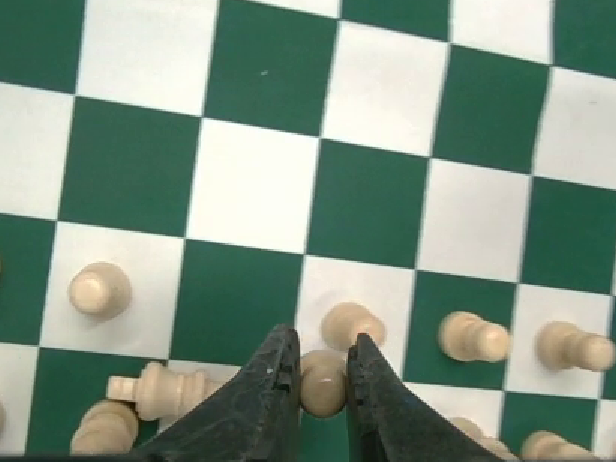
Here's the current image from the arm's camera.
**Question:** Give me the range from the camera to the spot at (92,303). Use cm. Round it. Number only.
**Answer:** 17

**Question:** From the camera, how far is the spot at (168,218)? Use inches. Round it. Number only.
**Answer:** 8

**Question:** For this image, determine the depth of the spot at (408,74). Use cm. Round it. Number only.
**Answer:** 21

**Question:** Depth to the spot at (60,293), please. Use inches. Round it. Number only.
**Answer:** 8

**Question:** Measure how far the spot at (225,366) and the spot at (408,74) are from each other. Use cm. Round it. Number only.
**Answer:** 11

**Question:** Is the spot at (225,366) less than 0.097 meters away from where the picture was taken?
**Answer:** no

